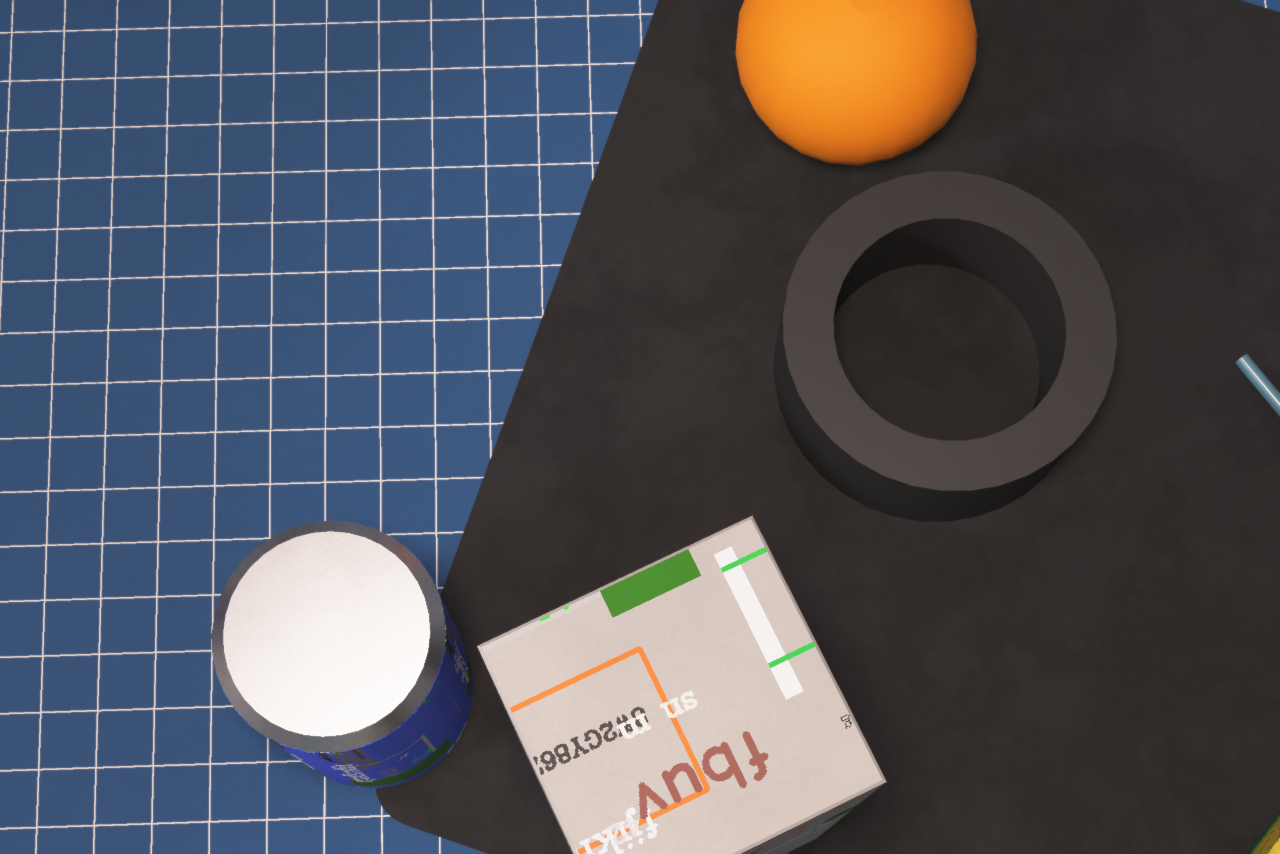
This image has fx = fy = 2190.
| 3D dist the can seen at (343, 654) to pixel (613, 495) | 0.160 metres |
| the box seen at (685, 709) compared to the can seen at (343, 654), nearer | the box |
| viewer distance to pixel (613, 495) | 0.751 metres |
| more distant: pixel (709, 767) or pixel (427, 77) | pixel (427, 77) |
